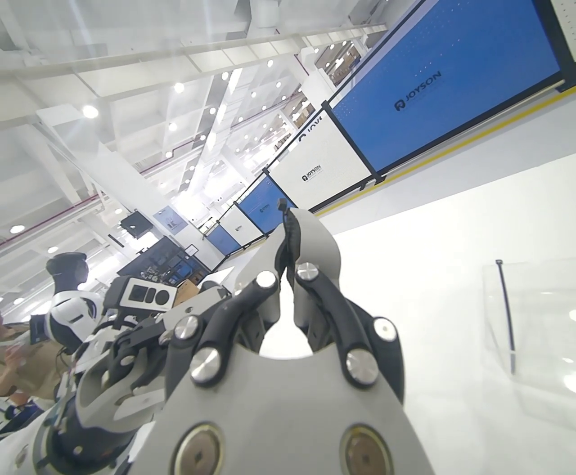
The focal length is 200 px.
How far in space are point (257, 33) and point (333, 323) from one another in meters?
5.43

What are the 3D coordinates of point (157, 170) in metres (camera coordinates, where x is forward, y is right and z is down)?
(4.523, -3.312, -1.162)

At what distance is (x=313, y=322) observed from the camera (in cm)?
8.3

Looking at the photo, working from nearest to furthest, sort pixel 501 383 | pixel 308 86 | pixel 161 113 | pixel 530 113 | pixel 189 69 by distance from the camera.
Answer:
pixel 501 383 < pixel 530 113 < pixel 189 69 < pixel 161 113 < pixel 308 86

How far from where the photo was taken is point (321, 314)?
7.6 centimetres

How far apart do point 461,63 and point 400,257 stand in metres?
1.88

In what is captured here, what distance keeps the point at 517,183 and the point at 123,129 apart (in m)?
4.81

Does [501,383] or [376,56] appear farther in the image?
[376,56]

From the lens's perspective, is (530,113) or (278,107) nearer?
(530,113)

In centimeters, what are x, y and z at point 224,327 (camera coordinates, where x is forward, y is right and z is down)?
(6.5, -2.6, 3.4)

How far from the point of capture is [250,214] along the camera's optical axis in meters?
3.87

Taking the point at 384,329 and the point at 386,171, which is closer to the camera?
the point at 384,329

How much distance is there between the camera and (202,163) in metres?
5.34

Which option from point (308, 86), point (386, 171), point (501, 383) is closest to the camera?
point (501, 383)

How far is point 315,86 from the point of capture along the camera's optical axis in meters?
5.29

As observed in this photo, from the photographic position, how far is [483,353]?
198 mm

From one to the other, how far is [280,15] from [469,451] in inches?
220.72

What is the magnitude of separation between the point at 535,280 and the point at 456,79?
1.95 metres

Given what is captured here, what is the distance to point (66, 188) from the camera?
10.995 feet

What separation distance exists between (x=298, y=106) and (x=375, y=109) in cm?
471.1

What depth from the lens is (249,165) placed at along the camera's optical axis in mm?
5799

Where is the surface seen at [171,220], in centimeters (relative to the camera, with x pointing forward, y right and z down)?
(343.1, -227.6, -3.2)

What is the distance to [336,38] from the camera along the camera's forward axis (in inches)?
193.99
